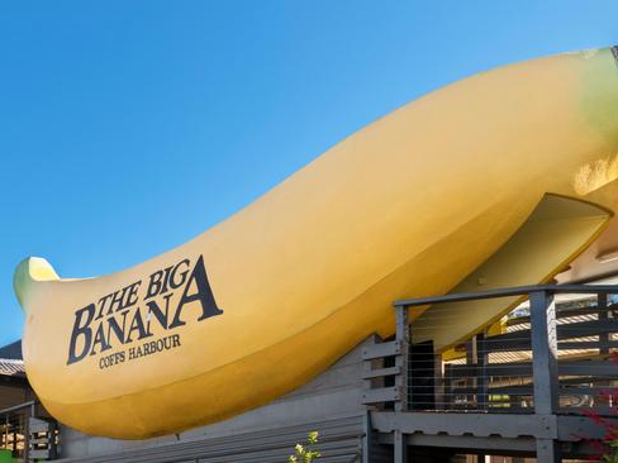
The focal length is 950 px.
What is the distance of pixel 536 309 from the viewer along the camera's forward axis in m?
6.96

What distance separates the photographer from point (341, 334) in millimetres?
7975

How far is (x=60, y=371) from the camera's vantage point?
1080 cm

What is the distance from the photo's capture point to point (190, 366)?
880 cm

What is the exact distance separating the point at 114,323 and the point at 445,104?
450cm

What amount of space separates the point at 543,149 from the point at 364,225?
1527mm

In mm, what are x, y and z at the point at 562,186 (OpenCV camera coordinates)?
(1955, -346, 7343)

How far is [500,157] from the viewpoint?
288 inches

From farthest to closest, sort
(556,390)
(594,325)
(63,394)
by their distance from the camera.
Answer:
(63,394) > (594,325) > (556,390)

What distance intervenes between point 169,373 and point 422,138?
11.1 ft

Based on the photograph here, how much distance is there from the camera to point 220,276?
8.78m

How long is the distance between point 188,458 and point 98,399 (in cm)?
141

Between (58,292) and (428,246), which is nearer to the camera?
(428,246)

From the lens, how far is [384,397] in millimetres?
7610

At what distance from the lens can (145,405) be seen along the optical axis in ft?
30.9

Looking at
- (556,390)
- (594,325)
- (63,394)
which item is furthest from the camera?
(63,394)

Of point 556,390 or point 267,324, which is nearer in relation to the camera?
point 556,390

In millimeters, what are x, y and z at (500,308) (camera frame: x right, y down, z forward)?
(1734, 693, 8612)

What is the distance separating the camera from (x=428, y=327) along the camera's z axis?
9.00 m

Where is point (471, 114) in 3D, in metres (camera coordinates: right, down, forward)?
(1.28, -0.92, 7.49)

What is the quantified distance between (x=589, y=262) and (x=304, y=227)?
5.88 meters

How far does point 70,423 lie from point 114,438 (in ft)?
2.74
